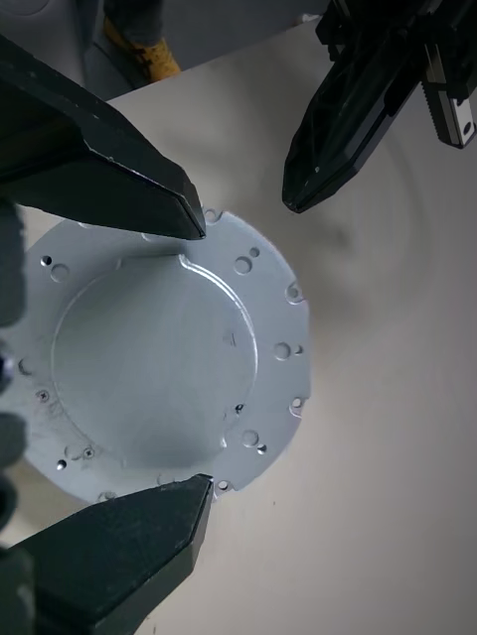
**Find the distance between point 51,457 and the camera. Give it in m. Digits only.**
0.10

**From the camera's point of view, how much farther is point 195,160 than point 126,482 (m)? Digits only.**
0.09

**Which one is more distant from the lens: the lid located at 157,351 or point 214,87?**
point 214,87

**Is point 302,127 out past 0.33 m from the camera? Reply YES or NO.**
NO

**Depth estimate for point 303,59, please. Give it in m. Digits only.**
0.24

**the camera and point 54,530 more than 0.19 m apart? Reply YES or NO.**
NO

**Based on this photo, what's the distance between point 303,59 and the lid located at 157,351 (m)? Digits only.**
0.23

